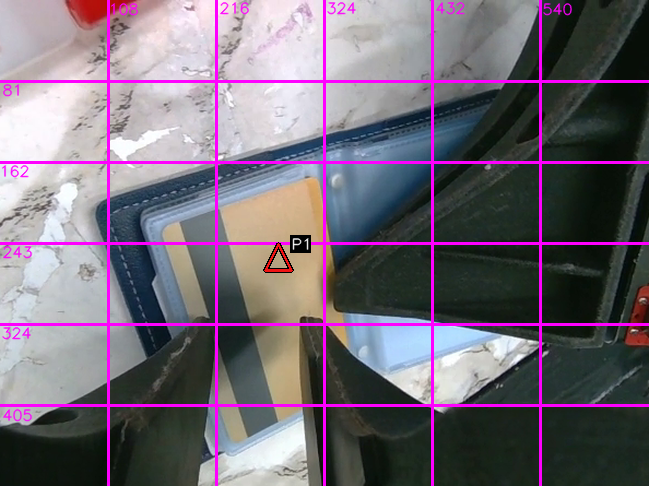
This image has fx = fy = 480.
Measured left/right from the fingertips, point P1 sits 0.006 meters to the right.
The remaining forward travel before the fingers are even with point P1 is 0.024 meters.
